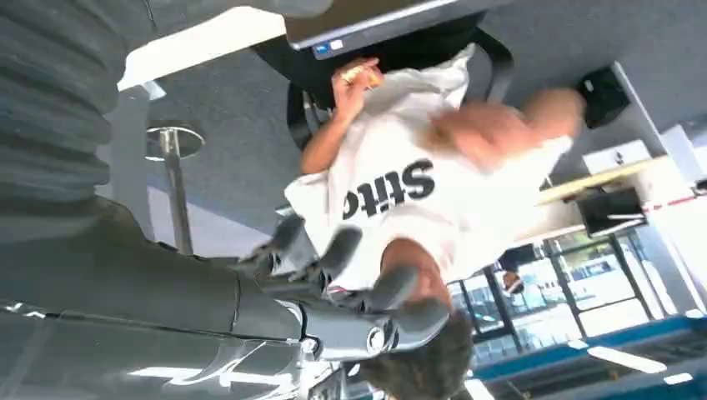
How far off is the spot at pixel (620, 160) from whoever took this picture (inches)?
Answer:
96.3
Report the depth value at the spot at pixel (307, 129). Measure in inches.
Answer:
36.5
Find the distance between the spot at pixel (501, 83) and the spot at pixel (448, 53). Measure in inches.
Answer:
6.6
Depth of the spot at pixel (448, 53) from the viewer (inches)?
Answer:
34.8
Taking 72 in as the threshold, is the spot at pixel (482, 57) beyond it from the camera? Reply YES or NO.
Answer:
NO
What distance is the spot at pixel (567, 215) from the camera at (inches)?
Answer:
119.5
